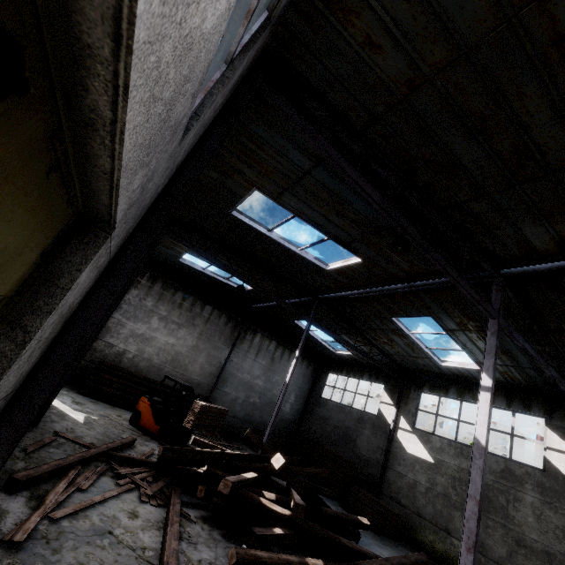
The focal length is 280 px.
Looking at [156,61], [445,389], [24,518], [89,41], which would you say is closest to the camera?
[89,41]

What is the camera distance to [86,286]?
249cm

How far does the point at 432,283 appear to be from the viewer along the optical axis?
9.51 m

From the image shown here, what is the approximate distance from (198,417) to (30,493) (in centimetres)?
617

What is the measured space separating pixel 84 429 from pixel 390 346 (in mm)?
14180

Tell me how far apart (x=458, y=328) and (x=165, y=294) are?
16.3 metres

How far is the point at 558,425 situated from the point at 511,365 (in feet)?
9.16

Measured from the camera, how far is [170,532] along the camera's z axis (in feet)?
18.6

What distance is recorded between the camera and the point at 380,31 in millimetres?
3801

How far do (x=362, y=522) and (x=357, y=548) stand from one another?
172cm

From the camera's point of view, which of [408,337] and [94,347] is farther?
[94,347]

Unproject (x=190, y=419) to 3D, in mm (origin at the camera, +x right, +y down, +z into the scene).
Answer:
(-3630, 5402, 11117)

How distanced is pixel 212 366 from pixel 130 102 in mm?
19971

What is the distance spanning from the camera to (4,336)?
172cm

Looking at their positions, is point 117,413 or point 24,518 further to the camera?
point 117,413

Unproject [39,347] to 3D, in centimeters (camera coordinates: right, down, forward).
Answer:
(-188, 50, 219)

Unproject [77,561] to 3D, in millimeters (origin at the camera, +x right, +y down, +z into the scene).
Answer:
(-3167, 4312, 4359)

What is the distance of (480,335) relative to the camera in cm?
1091

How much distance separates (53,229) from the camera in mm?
1679

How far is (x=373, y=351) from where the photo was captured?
17.5 metres

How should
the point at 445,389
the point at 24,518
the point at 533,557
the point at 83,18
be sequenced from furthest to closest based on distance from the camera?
1. the point at 445,389
2. the point at 533,557
3. the point at 24,518
4. the point at 83,18

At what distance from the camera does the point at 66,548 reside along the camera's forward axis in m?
4.52

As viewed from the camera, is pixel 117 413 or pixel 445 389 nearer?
pixel 117 413
